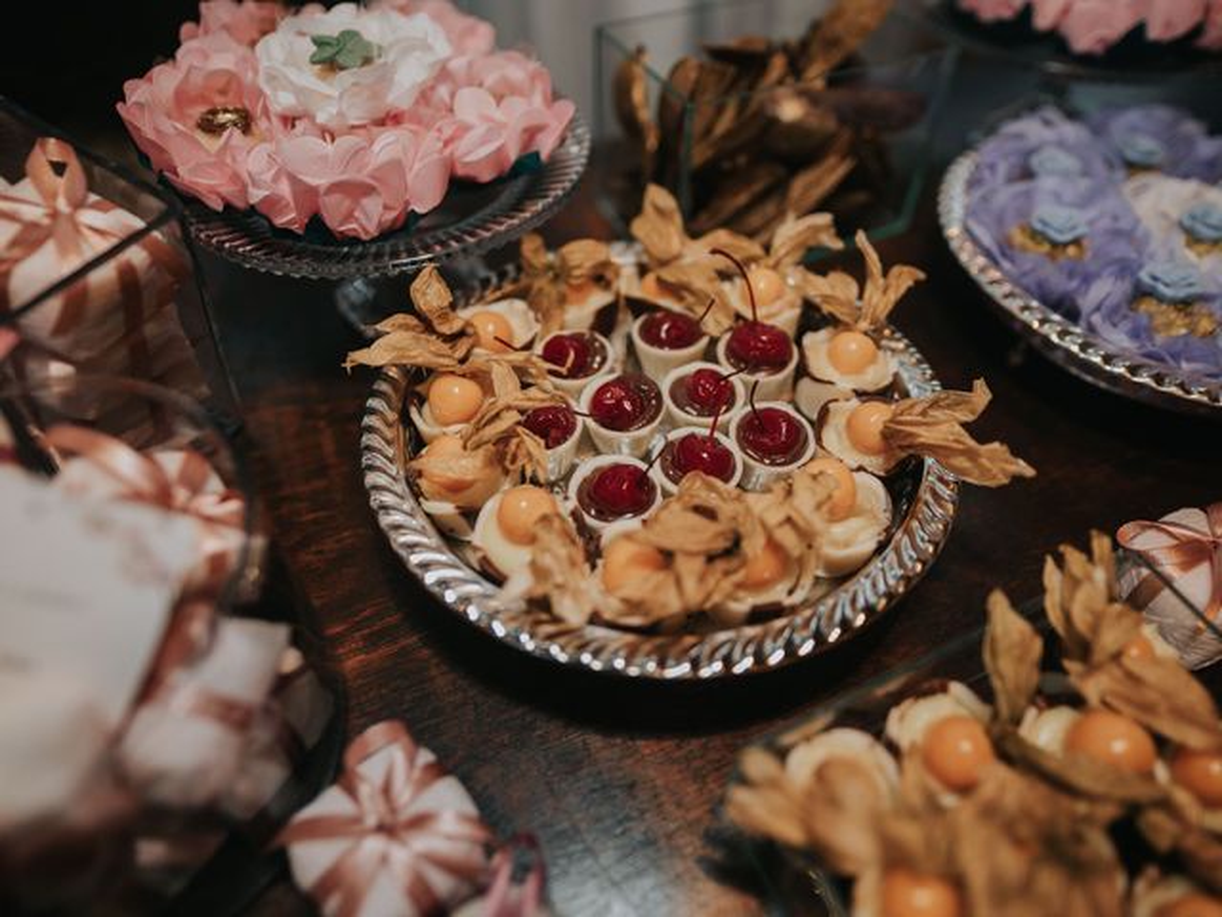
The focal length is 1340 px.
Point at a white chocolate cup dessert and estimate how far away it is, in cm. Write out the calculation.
Pixel: (856, 530)
Edges: (831, 577), (881, 482)
Size in the image = √((881 − 831)² + (577 − 482)²) = 107 px
Actual size ≈ 4.7 cm
Distance from the camera = focal length × actual size ÷ size in the image = 1340 × 4.7 ÷ 107 = 58.9 cm
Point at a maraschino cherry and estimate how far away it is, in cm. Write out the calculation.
Pixel: (755, 335)
Edges: (722, 249), (768, 371)
Size in the image = √((768 − 722)² + (371 − 249)²) = 130 px
Actual size ≈ 6.5 cm
Distance from the camera = focal length × actual size ÷ size in the image = 1340 × 6.5 ÷ 130 = 67.0 cm
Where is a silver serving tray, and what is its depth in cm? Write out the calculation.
Pixel: (648, 644)
Edges: (390, 541), (911, 581)
Size in the image = √((911 − 390)² + (581 − 541)²) = 523 px
Actual size ≈ 21.9 cm
Distance from the camera = focal length × actual size ÷ size in the image = 1340 × 21.9 ÷ 523 = 56.1 cm
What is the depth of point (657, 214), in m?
0.708
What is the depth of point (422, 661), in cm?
60.2
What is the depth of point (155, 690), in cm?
44.0
